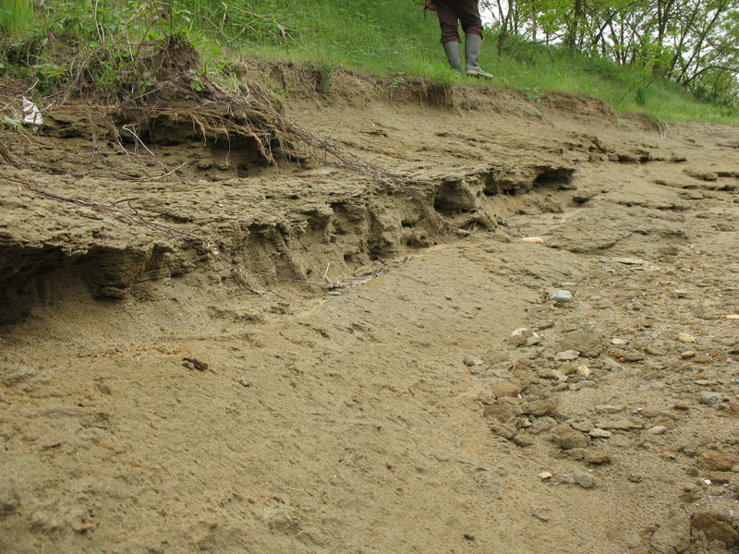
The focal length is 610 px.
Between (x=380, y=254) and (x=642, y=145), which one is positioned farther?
(x=642, y=145)

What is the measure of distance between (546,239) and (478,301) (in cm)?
121

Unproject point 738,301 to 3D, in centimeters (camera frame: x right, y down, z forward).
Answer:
(206, 14, 340)

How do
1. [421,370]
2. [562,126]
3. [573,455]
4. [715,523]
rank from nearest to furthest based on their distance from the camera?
1. [715,523]
2. [573,455]
3. [421,370]
4. [562,126]

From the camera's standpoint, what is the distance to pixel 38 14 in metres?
3.80

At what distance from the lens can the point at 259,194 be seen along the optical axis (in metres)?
3.29

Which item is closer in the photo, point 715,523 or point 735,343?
point 715,523

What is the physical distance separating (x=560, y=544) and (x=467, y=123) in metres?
4.64

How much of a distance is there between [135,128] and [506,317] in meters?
2.39

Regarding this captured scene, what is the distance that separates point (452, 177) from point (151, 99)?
209 cm

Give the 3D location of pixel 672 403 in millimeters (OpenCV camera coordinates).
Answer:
(1257, 526, 2521)

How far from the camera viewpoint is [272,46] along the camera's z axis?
17.8 feet

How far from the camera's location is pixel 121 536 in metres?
1.63

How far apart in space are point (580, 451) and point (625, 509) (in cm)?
30

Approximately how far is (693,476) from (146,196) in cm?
253

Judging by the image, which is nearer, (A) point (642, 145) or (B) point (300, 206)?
(B) point (300, 206)

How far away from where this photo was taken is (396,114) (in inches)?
220

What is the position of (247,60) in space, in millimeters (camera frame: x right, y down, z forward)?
(-950, -1682, 4727)

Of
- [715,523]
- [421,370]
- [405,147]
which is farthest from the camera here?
[405,147]

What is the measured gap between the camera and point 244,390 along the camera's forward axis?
2289 millimetres

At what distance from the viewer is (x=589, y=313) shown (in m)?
3.49

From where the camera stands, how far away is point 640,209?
511 centimetres

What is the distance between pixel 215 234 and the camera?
9.39ft
